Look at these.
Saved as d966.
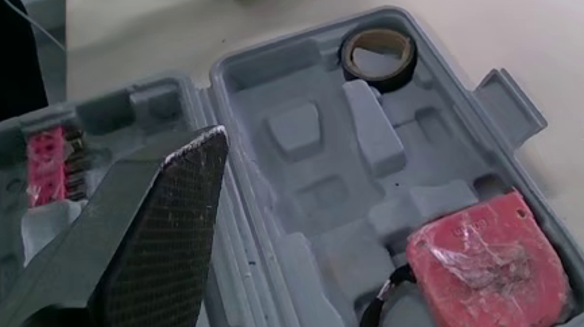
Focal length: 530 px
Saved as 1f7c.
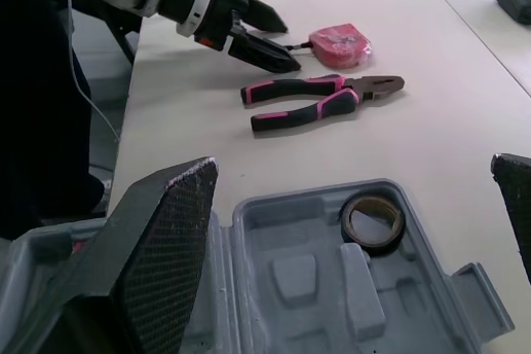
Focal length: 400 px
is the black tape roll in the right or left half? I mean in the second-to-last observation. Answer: right
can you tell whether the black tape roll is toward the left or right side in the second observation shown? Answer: right
